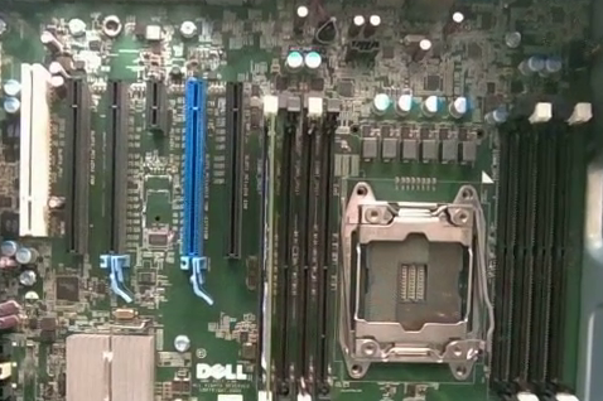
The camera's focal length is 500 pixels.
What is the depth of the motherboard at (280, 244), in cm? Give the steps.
Real span ≈ 30.6 cm
Edge pixels: (2, 234), (576, 256)
Apparent span = √((576 - 2)² + (256 - 234)²) = 574 px
Distance = focal length · real span / apparent span = 500 · 30.6 / 574 = 26.7 cm
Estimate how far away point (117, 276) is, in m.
0.250
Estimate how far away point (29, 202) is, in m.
0.250
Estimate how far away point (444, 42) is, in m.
0.261
